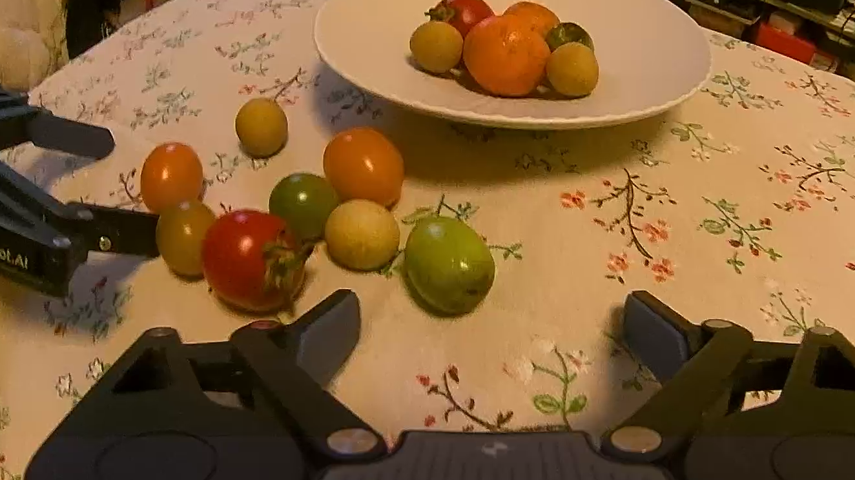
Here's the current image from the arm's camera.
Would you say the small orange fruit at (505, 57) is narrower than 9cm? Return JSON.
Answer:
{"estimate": true}
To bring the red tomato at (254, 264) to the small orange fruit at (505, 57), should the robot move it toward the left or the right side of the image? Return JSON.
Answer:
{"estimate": "right"}
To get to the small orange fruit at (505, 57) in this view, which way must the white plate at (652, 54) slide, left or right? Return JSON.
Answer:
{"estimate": "left"}
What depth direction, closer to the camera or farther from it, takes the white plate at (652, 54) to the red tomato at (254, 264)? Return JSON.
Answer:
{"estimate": "closer"}
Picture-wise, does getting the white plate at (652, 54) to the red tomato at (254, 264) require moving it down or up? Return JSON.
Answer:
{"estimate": "down"}
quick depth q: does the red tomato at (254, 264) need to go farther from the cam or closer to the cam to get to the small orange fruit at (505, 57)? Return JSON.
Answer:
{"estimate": "farther"}
